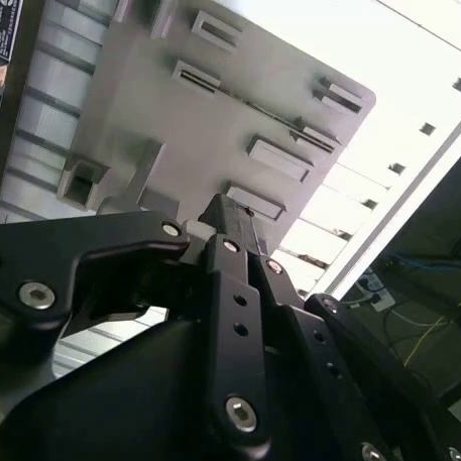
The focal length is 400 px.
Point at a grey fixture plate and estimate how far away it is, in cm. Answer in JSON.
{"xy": [136, 105], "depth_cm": 33.3}
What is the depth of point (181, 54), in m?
0.312
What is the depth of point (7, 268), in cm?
7.6
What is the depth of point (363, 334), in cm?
11.4
